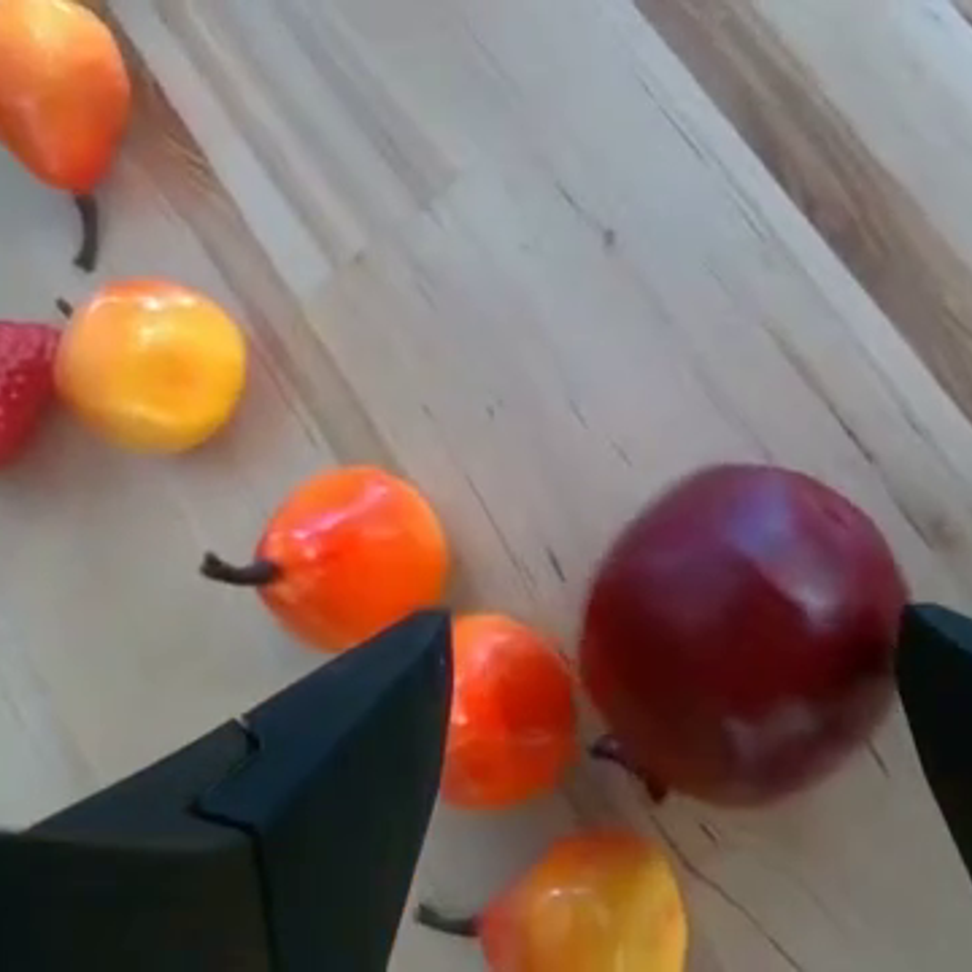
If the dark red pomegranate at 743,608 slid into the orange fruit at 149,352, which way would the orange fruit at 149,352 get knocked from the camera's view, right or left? left
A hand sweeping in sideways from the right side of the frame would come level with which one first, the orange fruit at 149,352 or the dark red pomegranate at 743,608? the dark red pomegranate
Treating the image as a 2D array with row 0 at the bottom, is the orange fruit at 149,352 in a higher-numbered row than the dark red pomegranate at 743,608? yes
